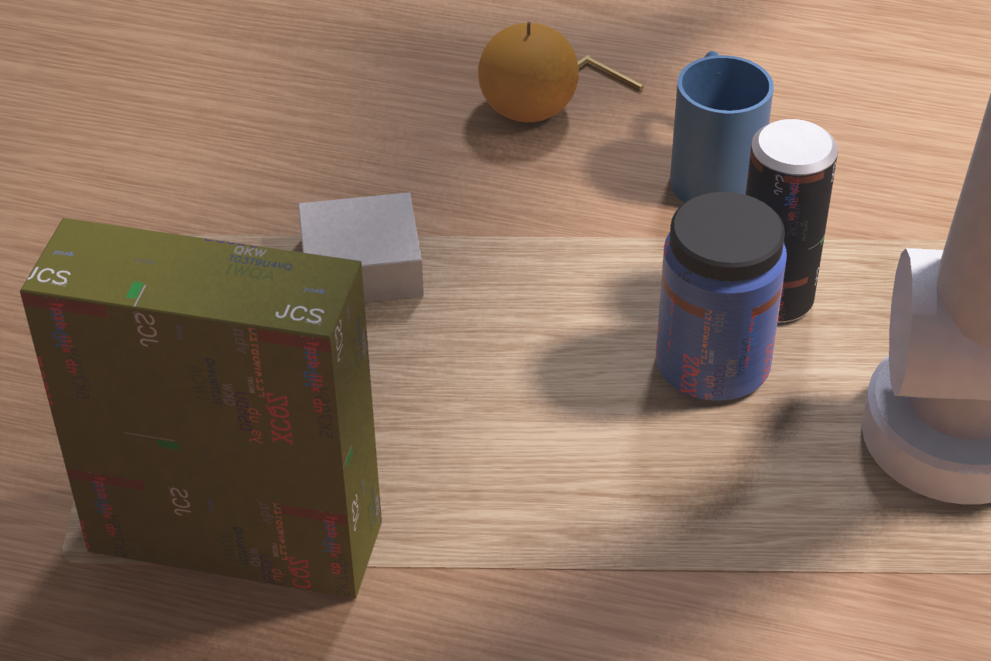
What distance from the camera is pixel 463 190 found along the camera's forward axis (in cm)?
130.5

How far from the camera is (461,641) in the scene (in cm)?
102.6

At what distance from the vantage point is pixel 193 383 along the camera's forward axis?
94.5cm

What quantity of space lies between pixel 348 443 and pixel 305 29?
565 mm

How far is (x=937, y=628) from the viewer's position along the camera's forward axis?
103.0 centimetres

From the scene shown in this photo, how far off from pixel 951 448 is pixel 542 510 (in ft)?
0.802

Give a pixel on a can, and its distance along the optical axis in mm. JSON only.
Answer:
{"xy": [797, 199], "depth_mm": 1125}

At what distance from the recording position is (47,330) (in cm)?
94.1

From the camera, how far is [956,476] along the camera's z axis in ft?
3.520

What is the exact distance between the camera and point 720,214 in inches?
43.42

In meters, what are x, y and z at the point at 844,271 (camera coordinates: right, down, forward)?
(0.236, -0.040, 1.240)

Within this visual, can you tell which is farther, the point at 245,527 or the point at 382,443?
the point at 382,443

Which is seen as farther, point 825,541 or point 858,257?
point 858,257

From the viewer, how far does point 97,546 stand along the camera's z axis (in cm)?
106.5

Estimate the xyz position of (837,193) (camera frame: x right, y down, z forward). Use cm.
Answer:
(24.3, -9.7, 129.9)

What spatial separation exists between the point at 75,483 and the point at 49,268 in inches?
5.89

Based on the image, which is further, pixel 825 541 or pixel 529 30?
pixel 529 30

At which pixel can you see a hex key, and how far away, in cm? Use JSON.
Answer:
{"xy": [610, 73], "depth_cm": 139.6}

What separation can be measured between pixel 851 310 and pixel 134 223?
49.8 centimetres
